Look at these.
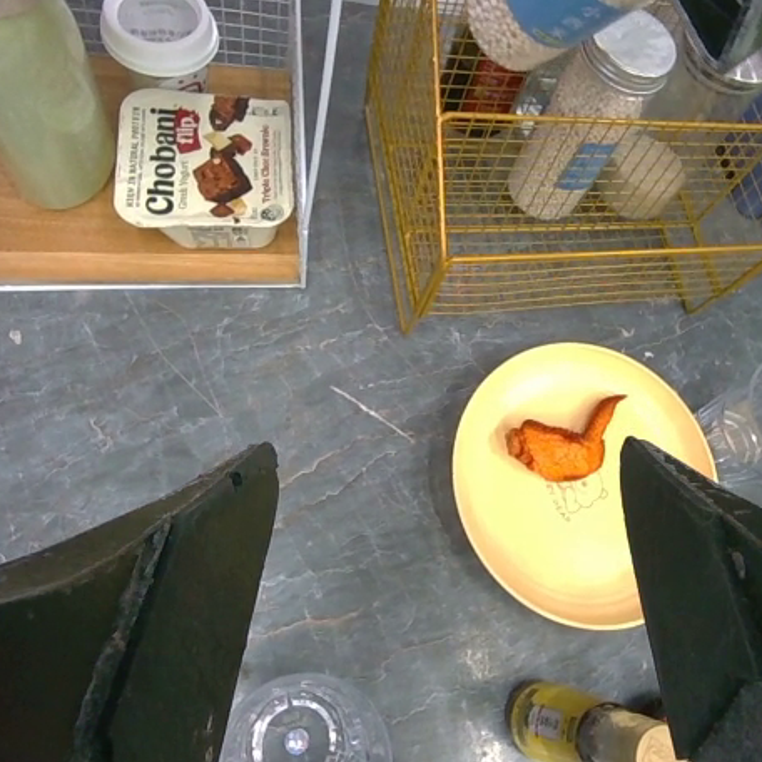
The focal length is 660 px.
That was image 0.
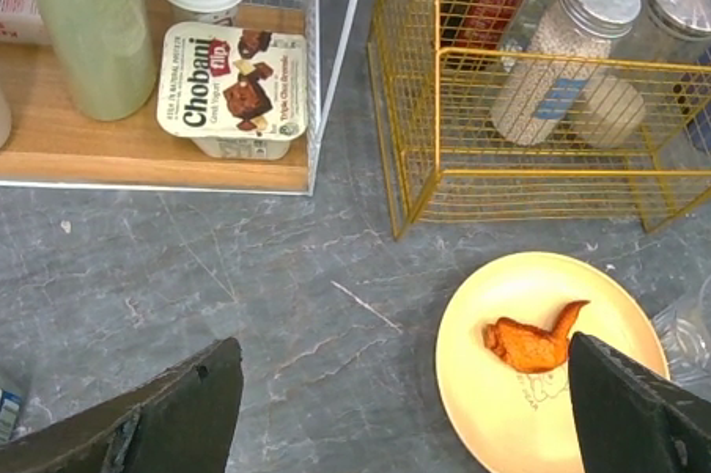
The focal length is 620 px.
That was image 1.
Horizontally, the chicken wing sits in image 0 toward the right.
